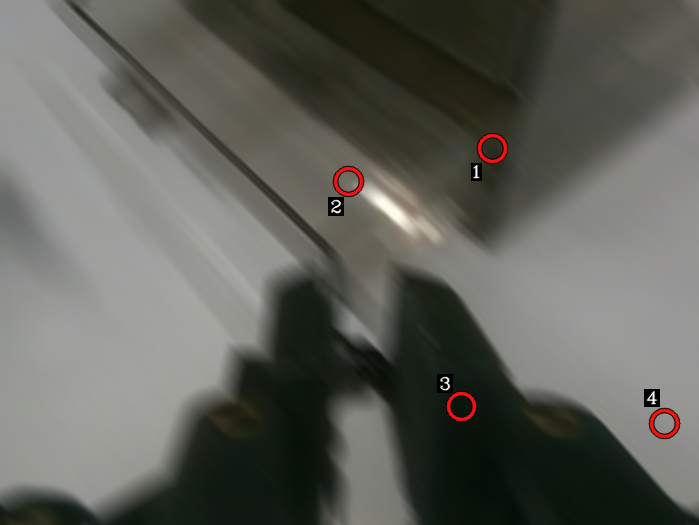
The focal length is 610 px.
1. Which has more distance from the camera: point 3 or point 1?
point 1
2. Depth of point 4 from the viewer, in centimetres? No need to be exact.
20
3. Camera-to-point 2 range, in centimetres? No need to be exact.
26
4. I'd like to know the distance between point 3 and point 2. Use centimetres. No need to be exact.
19
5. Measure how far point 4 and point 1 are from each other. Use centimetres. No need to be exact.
10
